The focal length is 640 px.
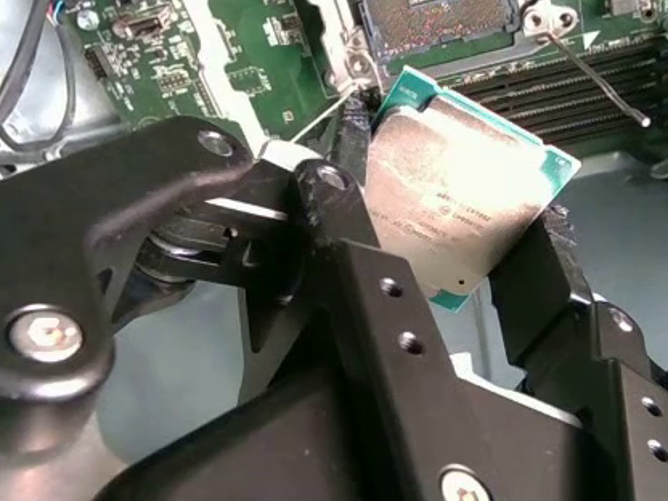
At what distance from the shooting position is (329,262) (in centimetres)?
9.6

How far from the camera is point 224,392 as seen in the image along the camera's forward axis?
234mm

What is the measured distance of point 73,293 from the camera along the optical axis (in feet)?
0.238

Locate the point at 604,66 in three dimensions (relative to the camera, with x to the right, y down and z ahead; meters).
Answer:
(0.110, -0.075, 0.244)

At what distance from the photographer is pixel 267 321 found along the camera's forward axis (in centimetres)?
11.4

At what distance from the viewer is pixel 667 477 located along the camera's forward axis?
0.261 feet

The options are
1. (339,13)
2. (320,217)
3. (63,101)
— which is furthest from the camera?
(63,101)

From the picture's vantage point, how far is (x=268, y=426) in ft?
0.234

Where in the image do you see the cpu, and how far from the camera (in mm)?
(460, 198), 139 mm

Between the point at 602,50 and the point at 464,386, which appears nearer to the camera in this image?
the point at 464,386

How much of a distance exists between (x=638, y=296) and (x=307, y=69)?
0.155 m

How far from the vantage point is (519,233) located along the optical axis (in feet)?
0.465

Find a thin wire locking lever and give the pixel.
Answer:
[596, 81]

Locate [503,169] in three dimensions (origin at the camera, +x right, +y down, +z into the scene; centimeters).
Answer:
(3.7, -1.8, 13.6)

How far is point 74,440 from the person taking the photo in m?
0.068

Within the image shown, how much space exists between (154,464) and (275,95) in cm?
22.1

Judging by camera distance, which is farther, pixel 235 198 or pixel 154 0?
pixel 154 0

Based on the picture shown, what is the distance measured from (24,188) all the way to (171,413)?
0.544 feet

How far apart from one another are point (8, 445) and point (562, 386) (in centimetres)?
8.3
